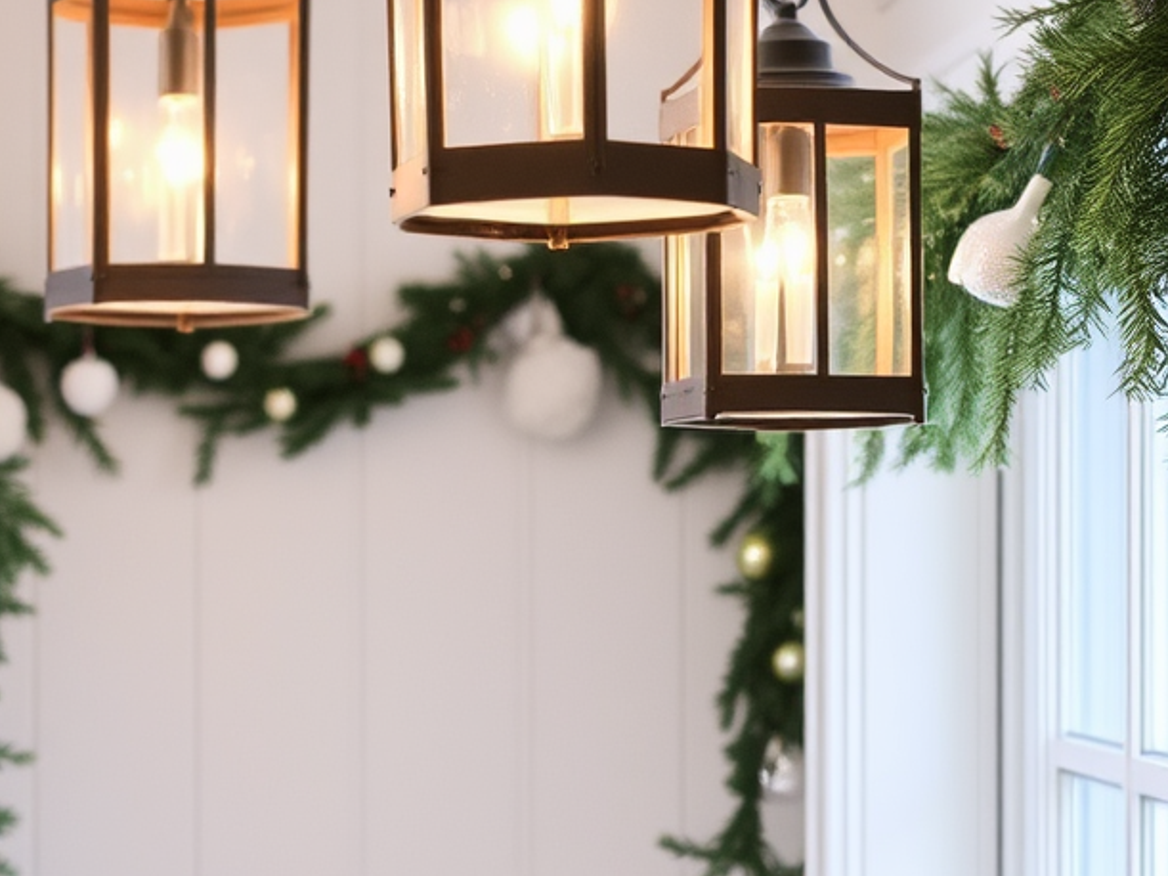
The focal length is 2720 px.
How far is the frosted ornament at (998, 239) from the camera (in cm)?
195.7
